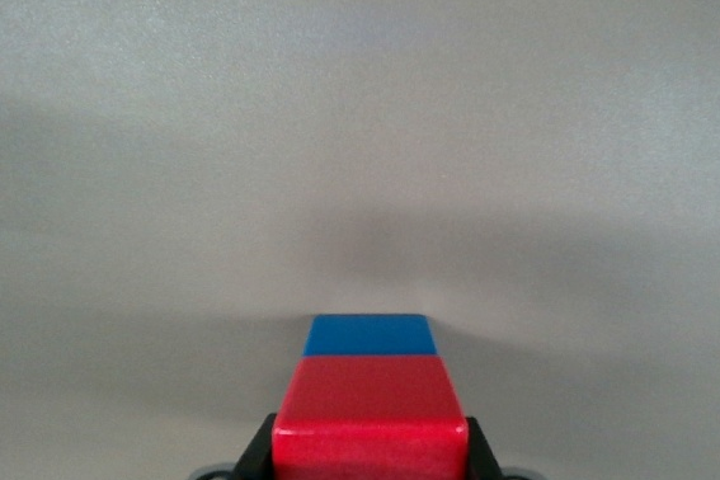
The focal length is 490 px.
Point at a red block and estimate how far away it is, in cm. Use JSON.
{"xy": [371, 429], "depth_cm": 12.5}
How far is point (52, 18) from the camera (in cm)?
17.6
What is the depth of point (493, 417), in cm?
23.0
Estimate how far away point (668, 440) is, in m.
0.241
